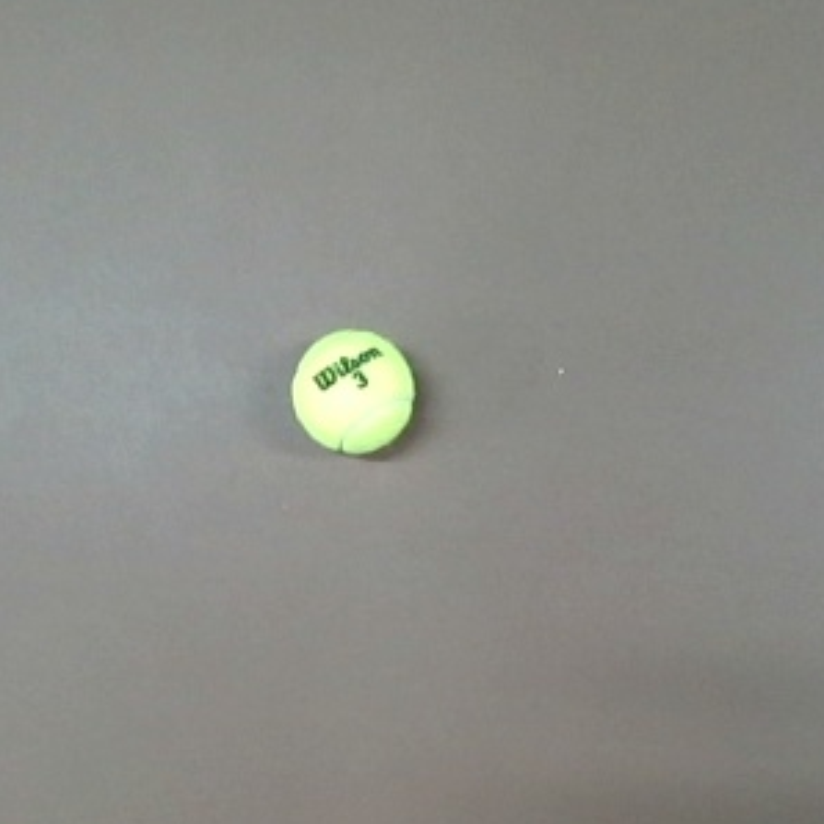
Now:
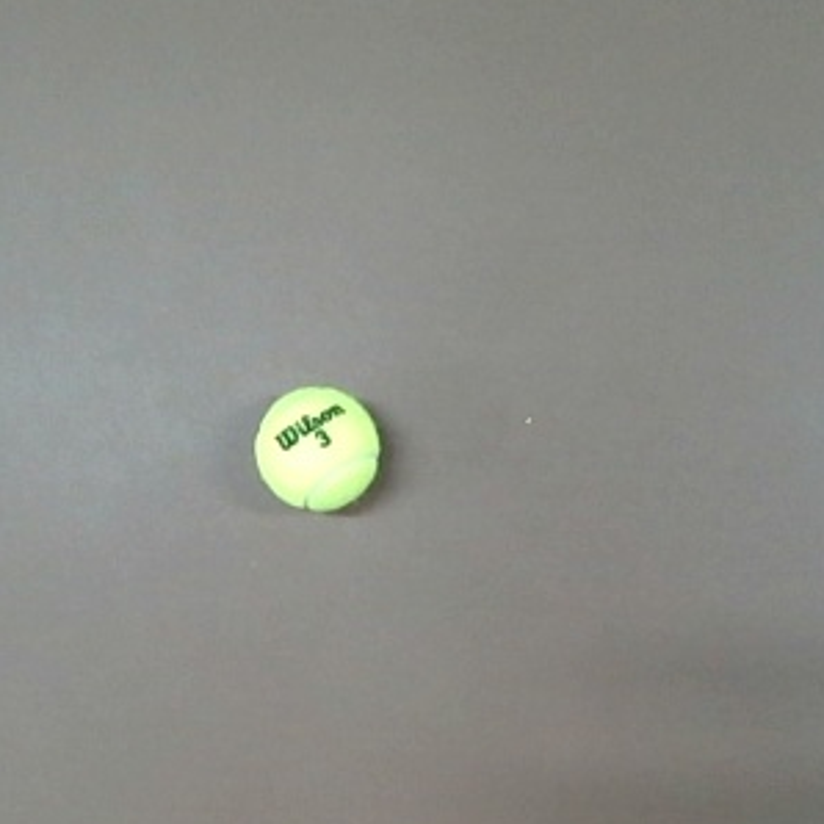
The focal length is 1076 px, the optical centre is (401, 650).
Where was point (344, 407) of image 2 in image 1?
[381, 350]
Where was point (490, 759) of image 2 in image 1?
[513, 704]
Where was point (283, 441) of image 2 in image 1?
[320, 381]
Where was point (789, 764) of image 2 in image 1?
[806, 718]
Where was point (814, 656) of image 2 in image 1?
out of view
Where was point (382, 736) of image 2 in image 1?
[407, 680]
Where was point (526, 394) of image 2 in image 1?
[559, 344]
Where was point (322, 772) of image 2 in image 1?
[346, 714]
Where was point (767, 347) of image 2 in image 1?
[798, 304]
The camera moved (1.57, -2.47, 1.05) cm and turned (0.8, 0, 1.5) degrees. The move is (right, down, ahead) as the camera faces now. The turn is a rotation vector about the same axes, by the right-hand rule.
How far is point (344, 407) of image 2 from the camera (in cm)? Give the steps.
Match in image 1: (381, 350)
Lens distortion: small
Without the rotation = (381, 350) rotated by (-0.8, 0, -1.5) degrees = (373, 367)
Disparity in y = 367 − 407 = -40 px
Pixels from centre = 367 − 650 = -283 px
Depth = (focal length × move down − pixels from centre × move ahead) / disparity = (1076 × (-2.47) − (-283) × 1.05) / (-40) = (-2657.72 − (-297.15)) / (-40) = -2360.57 / (-40) = 59.0 cm
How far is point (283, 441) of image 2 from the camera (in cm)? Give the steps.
Match in image 1: (320, 381)
Lens distortion: small
Without the rotation = (320, 381) rotated by (-0.8, 0, -1.5) degrees = (313, 399)
Disparity in y = 399 − 441 = -42 px
Pixels from centre = 399 − 650 = -251 px
Depth = (focal length × move down − pixels from centre × move ahead) / disparity = (1076 × (-2.47) − (-251) × 1.05) / (-42) = (-2657.72 − (-263.55)) / (-42) = -2394.17 / (-42) = 57.0 cm
